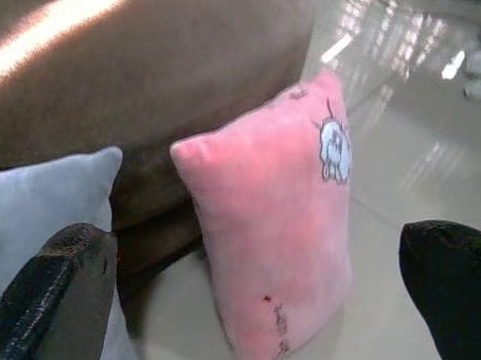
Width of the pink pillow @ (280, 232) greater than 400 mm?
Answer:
nope
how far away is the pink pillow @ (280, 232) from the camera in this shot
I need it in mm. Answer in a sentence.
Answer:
The pink pillow @ (280, 232) sits about 501 mm away.
